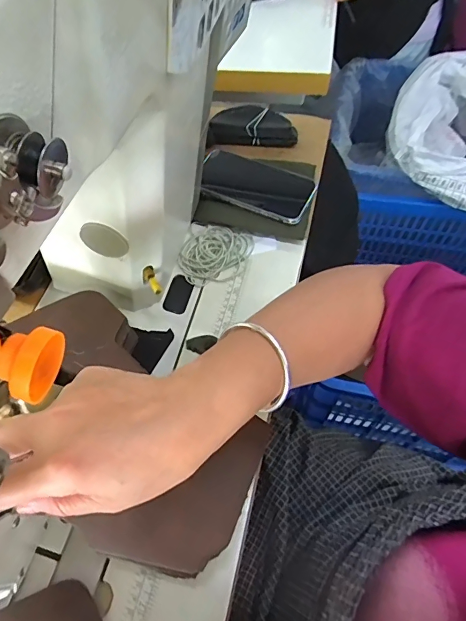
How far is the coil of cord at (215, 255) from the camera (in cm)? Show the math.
Opposite edges: (178, 255), (249, 255)
Physical span: about 9.3 cm
Span in pixels = 249 - 178 = 71 px
Focal length: about 430 px
Distance from the camera = focal length * physical span / span in pixels = 430 * 9.3 / 71 = 56.3 cm
